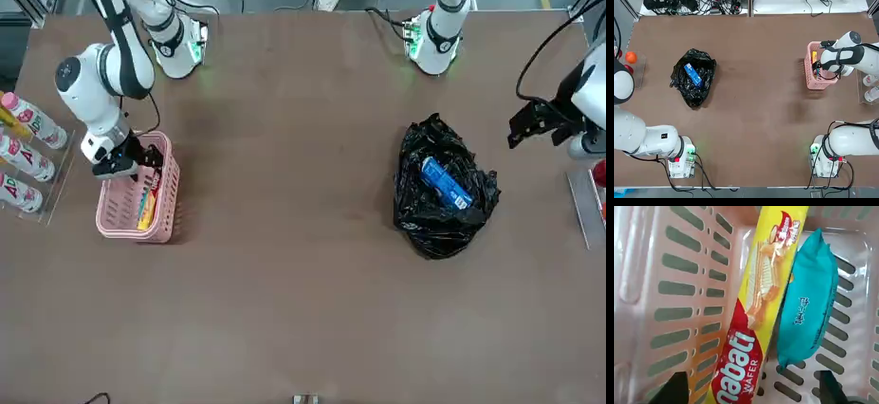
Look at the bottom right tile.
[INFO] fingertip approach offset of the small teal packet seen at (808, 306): 51 mm
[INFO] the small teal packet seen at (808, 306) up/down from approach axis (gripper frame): Up: 37 mm
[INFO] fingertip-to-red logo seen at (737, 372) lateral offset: Left: 13 mm
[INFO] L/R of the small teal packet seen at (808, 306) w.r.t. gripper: Right
